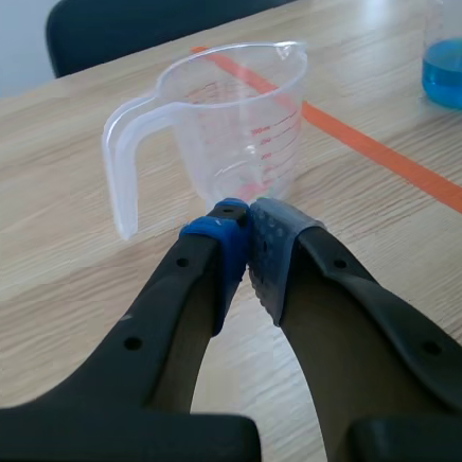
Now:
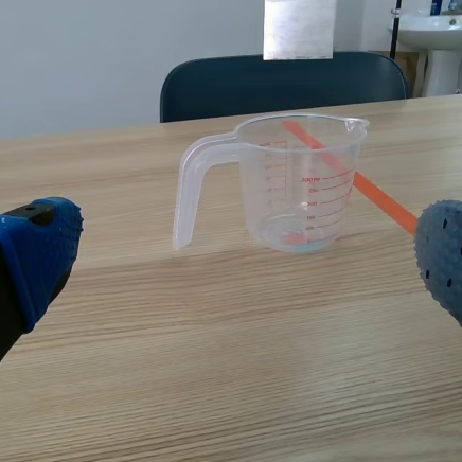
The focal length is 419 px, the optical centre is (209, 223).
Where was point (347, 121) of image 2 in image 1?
[280, 47]
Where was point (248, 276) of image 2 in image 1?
hidden
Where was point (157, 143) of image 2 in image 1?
[59, 106]
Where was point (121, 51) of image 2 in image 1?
out of view
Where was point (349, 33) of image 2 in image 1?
out of view
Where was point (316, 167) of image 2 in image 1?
[263, 114]
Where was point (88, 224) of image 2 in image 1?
[10, 231]
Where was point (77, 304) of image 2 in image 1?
[30, 341]
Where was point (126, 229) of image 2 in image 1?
[57, 226]
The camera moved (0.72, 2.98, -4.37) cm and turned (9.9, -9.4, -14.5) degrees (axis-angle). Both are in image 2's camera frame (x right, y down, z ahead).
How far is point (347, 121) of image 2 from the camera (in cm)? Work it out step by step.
In image 1: (280, 47)
Lens distortion: small
Without the rotation = (280, 47) rotated by (-9.9, 9.4, 14.5) degrees = (381, 152)
Parallax in x = 381 − 347 = 34 px
Pixels from centre = 381 − 209 = 172 px
Depth = (focal length × move right − pixels from centre × move ahead) / parallax = (419 × 0.72 − 172 × (-4.37)) / 34 = (301.68 − (-751.64)) / 34 = 1053.32 / 34 = 31.0 cm
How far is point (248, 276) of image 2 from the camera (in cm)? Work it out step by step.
In image 1: hidden, so can't triangulate
Depth by eye ≈ 29.8 cm
